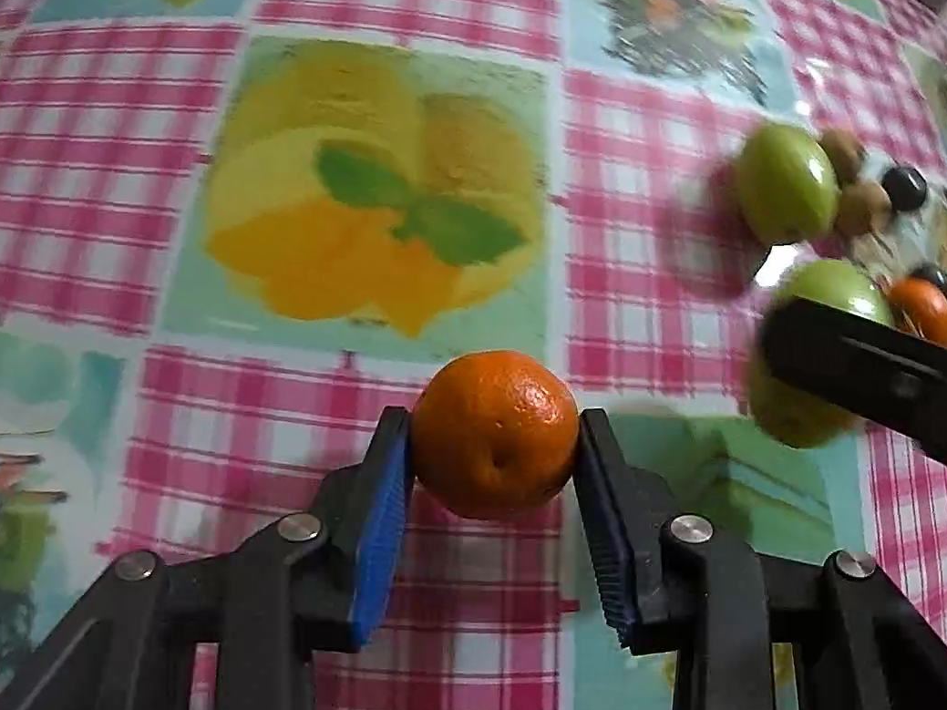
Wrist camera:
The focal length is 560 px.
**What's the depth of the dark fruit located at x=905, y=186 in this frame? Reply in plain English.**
0.202 m.

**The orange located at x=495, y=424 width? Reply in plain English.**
0.034 m, roughly.

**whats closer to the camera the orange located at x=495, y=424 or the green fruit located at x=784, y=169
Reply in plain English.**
The orange is closest.

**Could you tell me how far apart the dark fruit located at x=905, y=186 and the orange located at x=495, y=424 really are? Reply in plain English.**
Somewhere around 0.225 m.

